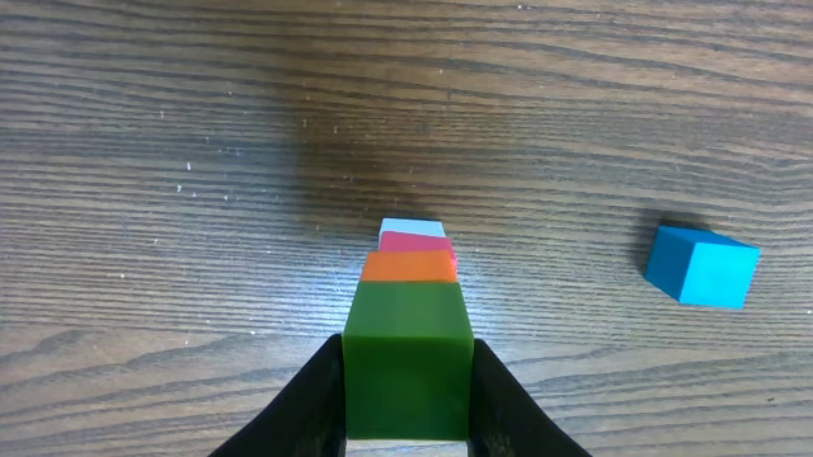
> What is the projected distance from the fingertips to the orange cube near (408, 265) along the approach direction? Round it.
3 centimeters
> What advance is still needed to bring the fingertips level with the blue cube near (701, 265)? Round it.
7 centimeters
> What's the approach distance from the fingertips to the pale cube near (414, 227)? Round it.
8 centimeters
> Is 3 centimeters more than the distance from the fingertips to the green cube near (408, 333)? (yes/no)
Yes
> Left or right of the claw is the blue cube near (701, 265)?
Right
